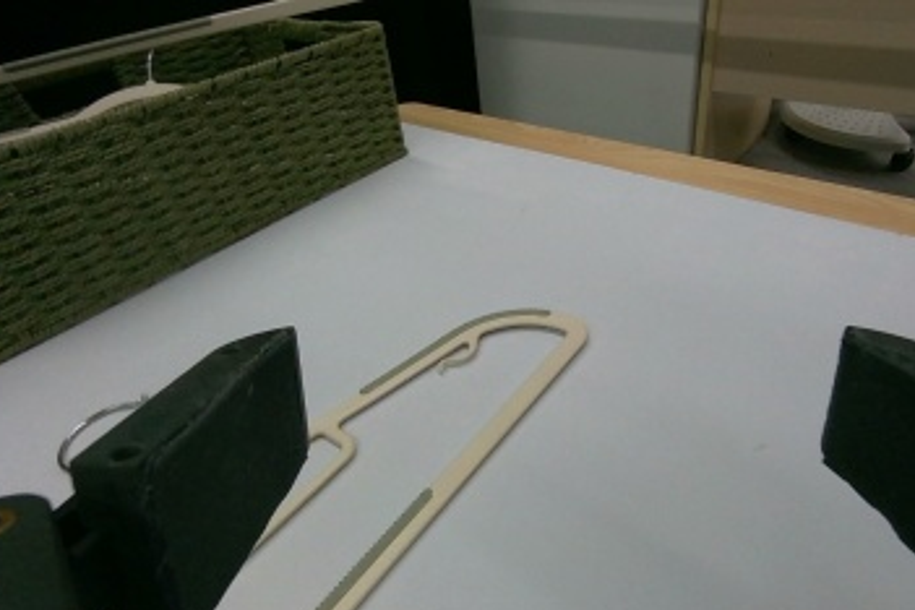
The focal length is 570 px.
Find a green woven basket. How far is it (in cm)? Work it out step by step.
Pixel: (105, 202)
Edge pixels: (127, 106), (205, 256)
Span in pixels = √((205 − 127)² + (256 − 106)²) = 169 px
True span ≈ 11.6 cm
Distance = focal length × true span ÷ span in pixels = 570 × 11.6 ÷ 169 = 39.1 cm
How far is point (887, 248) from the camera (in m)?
0.36
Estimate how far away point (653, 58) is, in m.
1.43
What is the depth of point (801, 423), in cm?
26.5
